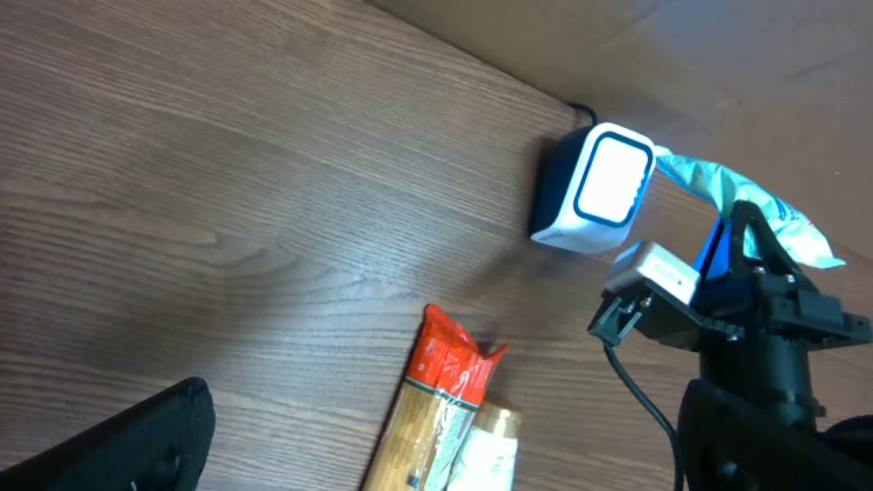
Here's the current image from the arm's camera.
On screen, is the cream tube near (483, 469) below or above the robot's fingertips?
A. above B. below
B
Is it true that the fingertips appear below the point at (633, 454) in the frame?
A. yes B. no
B
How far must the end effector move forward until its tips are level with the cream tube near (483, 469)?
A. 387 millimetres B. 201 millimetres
B
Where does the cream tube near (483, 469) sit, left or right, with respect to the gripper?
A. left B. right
B
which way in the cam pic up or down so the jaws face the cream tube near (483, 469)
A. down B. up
A
